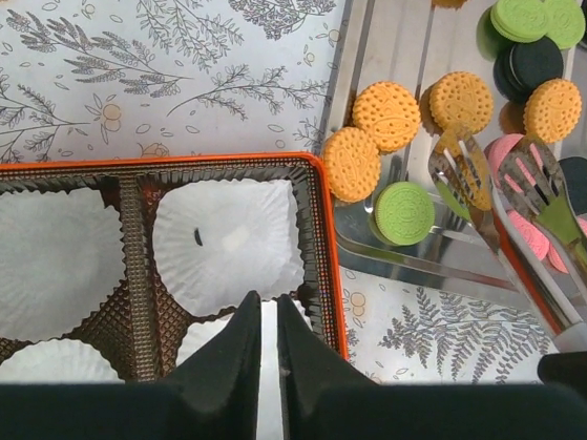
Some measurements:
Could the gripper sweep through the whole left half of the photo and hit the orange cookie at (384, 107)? No
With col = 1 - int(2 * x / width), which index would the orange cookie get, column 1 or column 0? Column 0
